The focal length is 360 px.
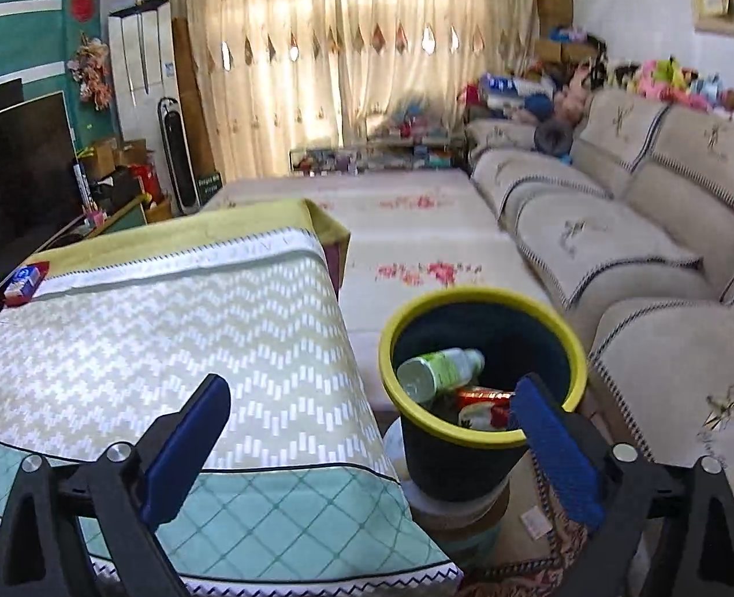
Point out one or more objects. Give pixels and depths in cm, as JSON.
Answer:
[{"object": "bottle", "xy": [440, 372], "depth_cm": 39.4}, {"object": "snack wrapper", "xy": [482, 405], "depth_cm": 40.2}, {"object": "sofa", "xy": [635, 261], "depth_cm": 82.2}]

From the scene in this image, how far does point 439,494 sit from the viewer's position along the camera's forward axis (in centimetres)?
45.5

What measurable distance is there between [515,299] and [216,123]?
3.014m

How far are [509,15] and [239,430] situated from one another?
3.158 metres

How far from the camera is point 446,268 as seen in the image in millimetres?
1400

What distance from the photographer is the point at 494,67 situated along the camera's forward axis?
7.559 feet

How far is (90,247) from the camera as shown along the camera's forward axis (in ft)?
1.662

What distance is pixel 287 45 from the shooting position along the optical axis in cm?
228.3

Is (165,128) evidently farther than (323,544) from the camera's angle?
Yes

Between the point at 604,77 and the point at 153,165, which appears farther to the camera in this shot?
the point at 153,165

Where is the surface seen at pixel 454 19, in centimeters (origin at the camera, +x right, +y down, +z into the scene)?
(68.1, -217.2, 208.6)

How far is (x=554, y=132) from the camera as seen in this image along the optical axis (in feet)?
5.808

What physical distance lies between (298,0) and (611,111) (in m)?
2.400

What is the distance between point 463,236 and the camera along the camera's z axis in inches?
63.74

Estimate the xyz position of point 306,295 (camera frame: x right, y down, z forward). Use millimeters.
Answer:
(-67, -3, 394)

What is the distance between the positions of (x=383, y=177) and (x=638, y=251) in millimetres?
1836

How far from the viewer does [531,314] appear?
0.431 meters

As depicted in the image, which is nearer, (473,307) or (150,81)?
(473,307)
